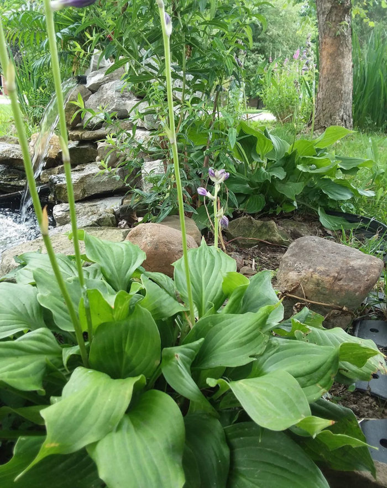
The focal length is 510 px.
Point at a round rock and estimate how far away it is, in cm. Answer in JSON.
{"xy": [159, 245], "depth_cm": 122.5}
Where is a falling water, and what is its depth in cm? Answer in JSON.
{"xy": [45, 141], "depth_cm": 241.5}
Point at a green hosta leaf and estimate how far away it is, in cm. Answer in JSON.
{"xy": [85, 410], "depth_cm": 67.9}
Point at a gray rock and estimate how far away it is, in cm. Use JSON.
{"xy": [86, 183], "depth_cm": 207.0}
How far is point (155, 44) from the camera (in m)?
1.362
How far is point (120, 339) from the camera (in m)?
0.764
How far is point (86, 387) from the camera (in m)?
0.701
